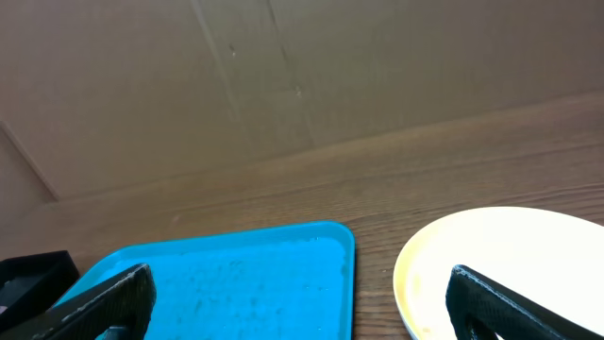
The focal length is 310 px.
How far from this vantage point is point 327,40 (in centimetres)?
54.9

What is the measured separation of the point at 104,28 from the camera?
62.9 centimetres

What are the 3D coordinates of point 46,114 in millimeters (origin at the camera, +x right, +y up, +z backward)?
(-645, 138, -774)

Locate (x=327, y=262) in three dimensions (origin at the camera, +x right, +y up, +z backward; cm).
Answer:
(3.2, -10.6, -34.7)

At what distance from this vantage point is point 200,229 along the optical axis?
505mm

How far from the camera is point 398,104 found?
57.6 cm

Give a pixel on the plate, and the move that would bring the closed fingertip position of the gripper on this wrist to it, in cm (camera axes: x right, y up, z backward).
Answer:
[499,246], offset (18.8, -3.8, -18.9)

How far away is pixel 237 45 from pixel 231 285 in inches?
17.33

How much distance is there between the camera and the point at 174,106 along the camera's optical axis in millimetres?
681

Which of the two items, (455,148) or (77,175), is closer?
(455,148)

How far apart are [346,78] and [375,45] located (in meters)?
0.075

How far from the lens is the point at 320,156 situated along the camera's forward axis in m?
0.606

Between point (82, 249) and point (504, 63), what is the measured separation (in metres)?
0.826

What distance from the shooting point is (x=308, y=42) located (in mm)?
558

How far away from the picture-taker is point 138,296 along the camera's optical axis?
8.5cm

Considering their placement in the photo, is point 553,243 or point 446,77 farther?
point 446,77

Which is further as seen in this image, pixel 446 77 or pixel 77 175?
pixel 77 175

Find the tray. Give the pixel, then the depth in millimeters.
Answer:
[236, 274], 377 millimeters

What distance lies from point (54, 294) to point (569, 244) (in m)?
0.640
